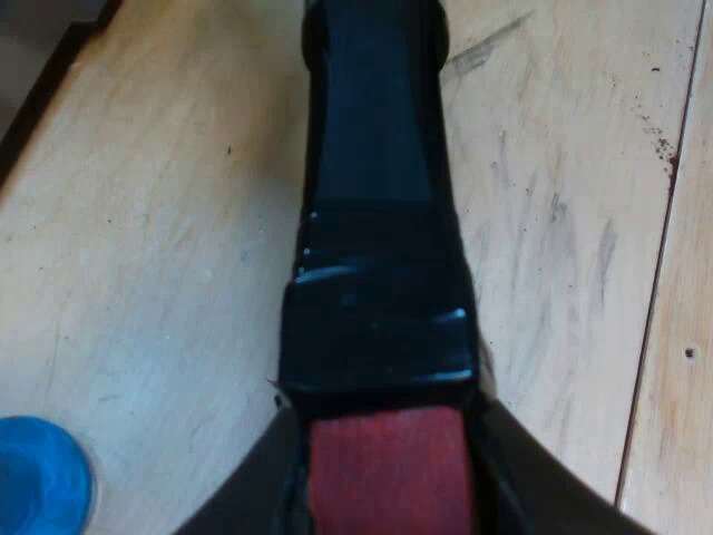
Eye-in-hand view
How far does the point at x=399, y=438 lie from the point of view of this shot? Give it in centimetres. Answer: 8.5 centimetres or so.
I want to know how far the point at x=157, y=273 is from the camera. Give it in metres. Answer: 0.254 metres from the camera.
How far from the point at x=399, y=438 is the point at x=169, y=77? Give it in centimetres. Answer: About 24.4 centimetres.
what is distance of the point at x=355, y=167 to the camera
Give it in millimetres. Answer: It's roughly 101 millimetres from the lens.
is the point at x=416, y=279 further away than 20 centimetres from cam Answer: no
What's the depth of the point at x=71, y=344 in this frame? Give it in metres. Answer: Its depth is about 0.242 metres.
